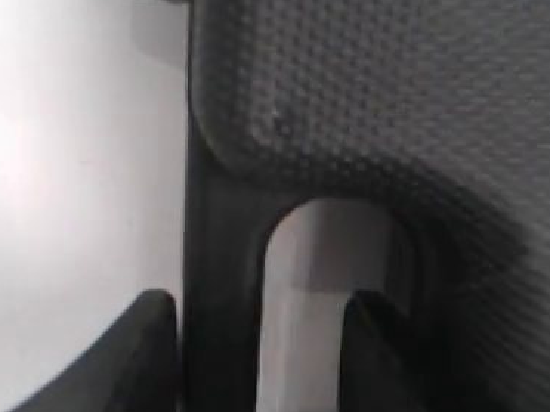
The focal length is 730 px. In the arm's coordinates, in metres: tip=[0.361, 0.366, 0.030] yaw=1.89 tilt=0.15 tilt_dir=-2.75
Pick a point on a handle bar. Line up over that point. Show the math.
Handle bar: pixel (219, 356)
Where the gripper would land: (261, 383)
Gap right in the image ≈ -0.007 m
Gap up in the image ≈ 0.007 m
Image right, in the arm's axes = (cos(yaw), sin(yaw)) = (cos(1.89), sin(1.89)) = (-0.314, 0.949)
Image up, in the arm's axes = (-sin(yaw), cos(yaw)) = (-0.949, -0.314)
Move = gap right × image right + gap up × image up = -0.007 × (-0.314, 0.949) + 0.007 × (-0.949, -0.314) = (-0.004, -0.009) m
Target = tip + move = (0.361, 0.366) + (-0.004, -0.009) = (0.357, 0.357) m
Length of the move = √((-0.004)² + (-0.009)²) = 0.010 m
Lined up already (within 0.02 m)? 0.010 < 0.02, so yes
